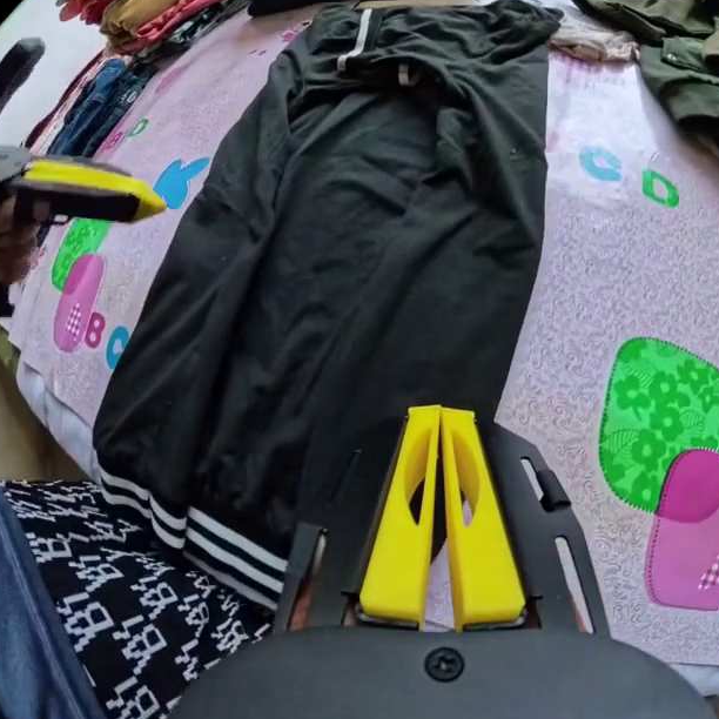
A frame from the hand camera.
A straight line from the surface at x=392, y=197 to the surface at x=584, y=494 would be 0.282 meters long.
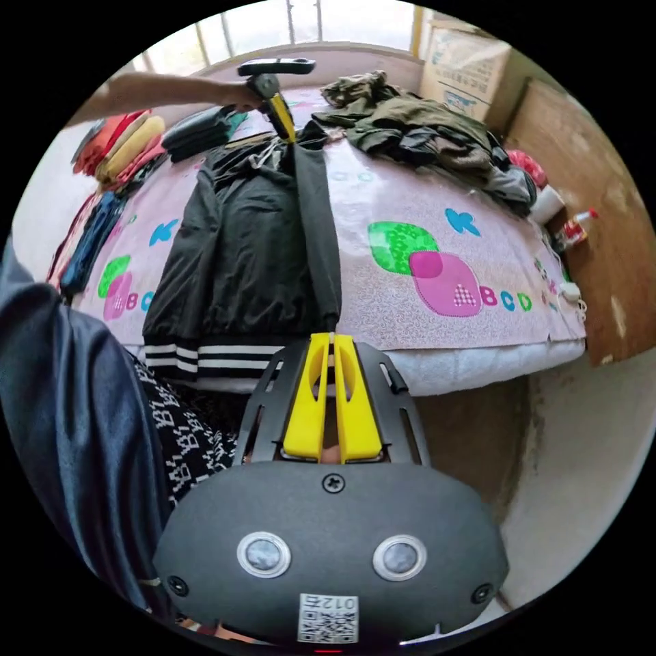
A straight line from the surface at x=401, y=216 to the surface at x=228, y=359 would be 0.433 meters long.
